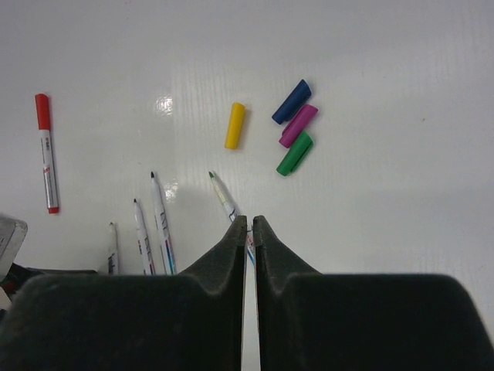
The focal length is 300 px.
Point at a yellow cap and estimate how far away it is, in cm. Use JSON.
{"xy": [237, 108], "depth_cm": 27.4}
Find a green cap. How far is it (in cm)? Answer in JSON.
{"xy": [299, 150], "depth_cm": 26.0}
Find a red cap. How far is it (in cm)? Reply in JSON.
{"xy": [42, 100], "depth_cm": 35.3}
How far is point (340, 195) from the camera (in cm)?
25.9
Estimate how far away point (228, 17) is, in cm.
28.4
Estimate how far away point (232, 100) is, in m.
0.29
